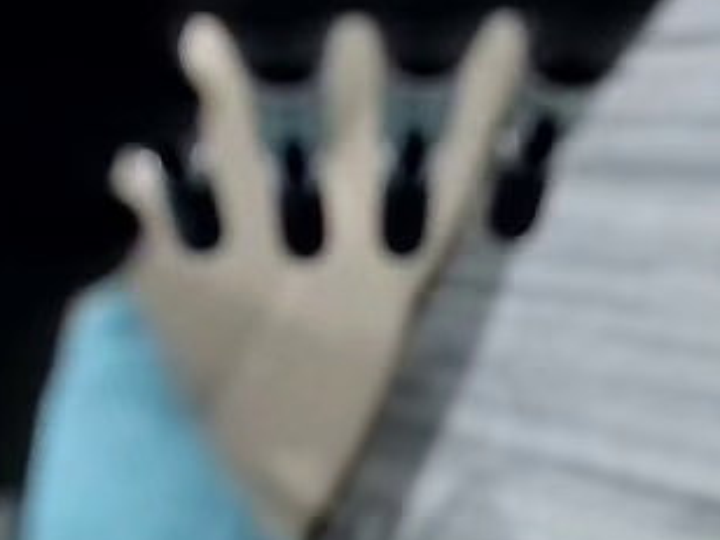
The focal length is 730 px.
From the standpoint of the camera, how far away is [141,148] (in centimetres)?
7.0

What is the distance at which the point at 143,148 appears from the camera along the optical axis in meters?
0.070

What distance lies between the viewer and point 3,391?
0.074 m

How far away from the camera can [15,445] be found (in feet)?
0.257

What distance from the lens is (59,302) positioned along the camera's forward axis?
7.2cm
